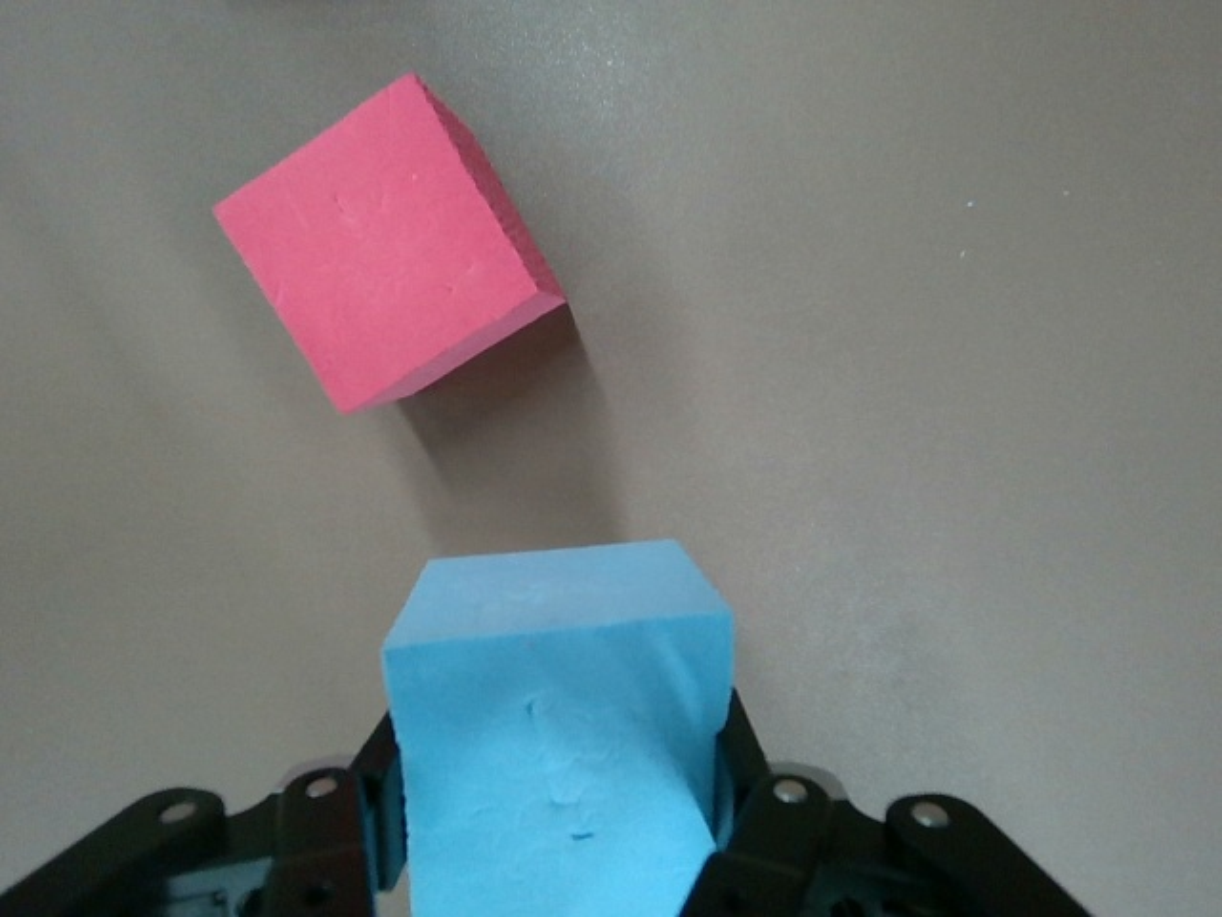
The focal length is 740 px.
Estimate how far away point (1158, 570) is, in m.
0.247
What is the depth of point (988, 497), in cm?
24.6
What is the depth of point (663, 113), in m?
0.229
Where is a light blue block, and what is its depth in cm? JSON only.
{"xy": [558, 679], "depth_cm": 12.5}
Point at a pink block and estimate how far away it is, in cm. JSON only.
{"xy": [384, 239], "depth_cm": 18.3}
